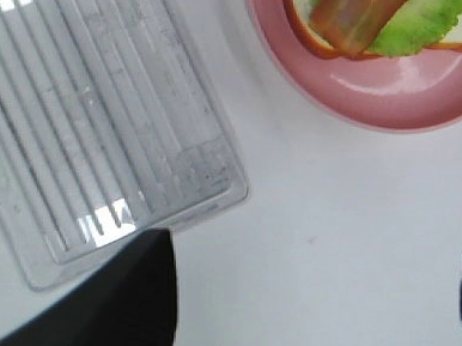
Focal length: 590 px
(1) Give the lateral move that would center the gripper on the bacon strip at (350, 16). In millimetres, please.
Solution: right: 26 millimetres
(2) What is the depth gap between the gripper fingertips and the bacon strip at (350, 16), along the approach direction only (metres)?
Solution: roughly 0.282 metres
